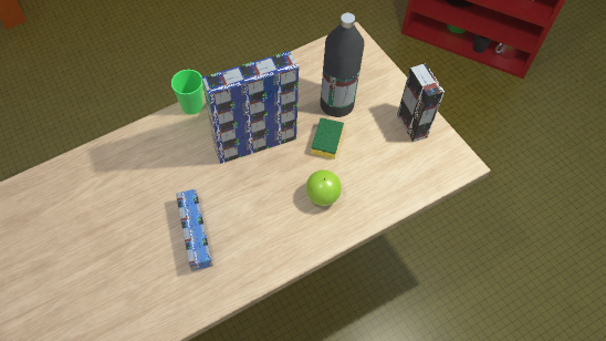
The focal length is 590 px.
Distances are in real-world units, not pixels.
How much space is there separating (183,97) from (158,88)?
3.259 ft

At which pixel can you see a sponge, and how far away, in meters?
[327, 137], 1.457 meters

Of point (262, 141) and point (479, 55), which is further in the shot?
point (479, 55)

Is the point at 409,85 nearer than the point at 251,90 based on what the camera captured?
No

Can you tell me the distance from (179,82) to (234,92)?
30.5 cm

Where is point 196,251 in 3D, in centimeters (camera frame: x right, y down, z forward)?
(-23.3, 17.7, 129.3)

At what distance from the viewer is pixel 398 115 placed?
1.524 meters

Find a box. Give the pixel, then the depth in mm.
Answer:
(194, 229), 1319 mm

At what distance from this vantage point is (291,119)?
55.14 inches

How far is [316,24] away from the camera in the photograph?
256.7 centimetres

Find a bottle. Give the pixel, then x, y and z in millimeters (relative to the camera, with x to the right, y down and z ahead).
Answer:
(341,68), at (87, -233, 1357)

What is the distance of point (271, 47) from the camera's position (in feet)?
8.198

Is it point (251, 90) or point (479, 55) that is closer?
point (251, 90)

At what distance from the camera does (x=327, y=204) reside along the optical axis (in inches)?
53.70

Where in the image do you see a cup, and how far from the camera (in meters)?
(188, 84), 1.499 meters

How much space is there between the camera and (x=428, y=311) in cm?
196.2

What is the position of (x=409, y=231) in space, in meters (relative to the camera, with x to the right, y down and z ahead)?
(0.363, 0.208, 2.096)

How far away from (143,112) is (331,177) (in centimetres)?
121.3

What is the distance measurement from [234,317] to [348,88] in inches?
35.27

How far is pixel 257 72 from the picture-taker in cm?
123.4

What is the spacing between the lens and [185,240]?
1.305 meters
